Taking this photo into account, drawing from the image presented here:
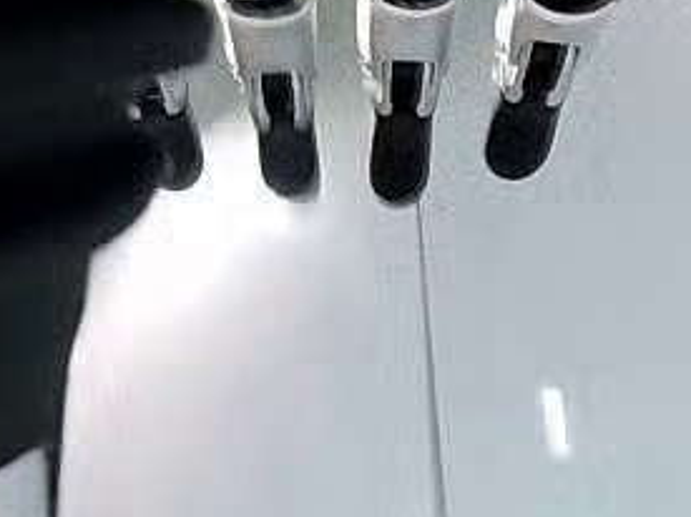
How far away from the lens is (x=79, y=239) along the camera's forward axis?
0.069 m

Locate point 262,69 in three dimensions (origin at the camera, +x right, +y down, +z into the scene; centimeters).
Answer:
(-1.7, -3.8, 17.0)

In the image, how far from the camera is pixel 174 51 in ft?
0.235

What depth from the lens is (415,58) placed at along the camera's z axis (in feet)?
0.580

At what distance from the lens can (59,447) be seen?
0.085m

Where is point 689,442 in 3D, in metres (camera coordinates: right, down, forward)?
(0.242, 0.130, 0.552)

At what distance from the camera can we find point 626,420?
0.568 metres

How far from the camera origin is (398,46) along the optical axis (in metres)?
0.173

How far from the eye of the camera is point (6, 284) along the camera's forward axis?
0.064 metres

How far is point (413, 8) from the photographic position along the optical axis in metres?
0.155

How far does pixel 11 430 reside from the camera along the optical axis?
0.073 m
